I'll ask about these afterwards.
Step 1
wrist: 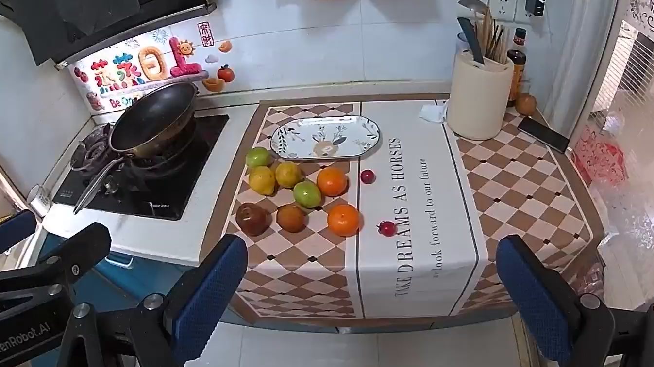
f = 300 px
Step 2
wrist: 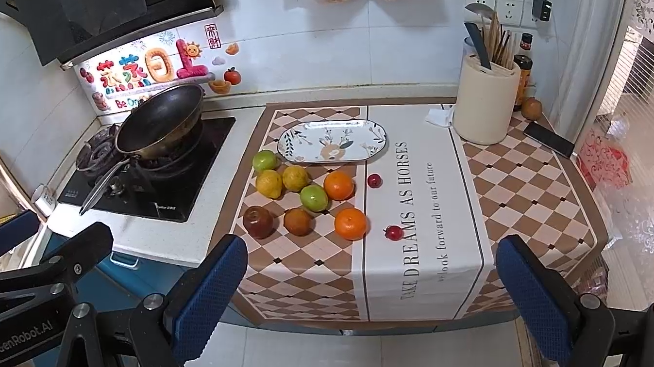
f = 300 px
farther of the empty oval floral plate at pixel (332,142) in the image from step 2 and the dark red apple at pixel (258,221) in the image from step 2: The empty oval floral plate
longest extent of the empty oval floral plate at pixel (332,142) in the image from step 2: 11.1 inches
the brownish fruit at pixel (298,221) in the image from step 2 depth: 21.8 inches
